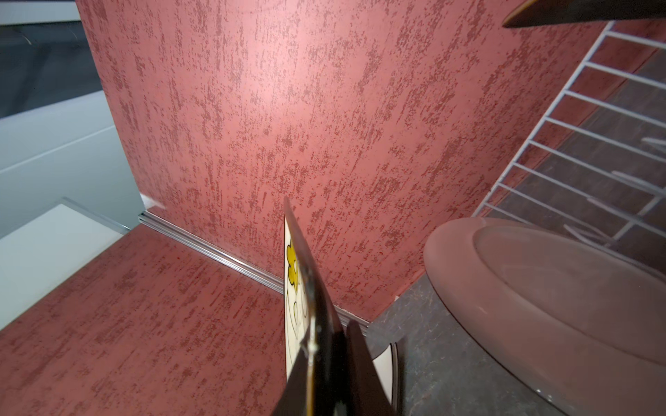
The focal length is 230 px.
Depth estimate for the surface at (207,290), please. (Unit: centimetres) 81.2 centimetres
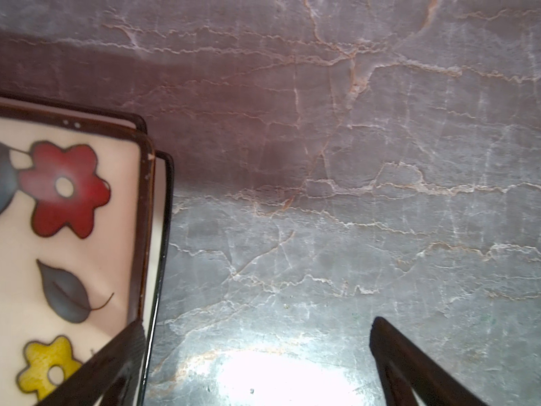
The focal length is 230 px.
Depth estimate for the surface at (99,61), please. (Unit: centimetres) 12.8 centimetres
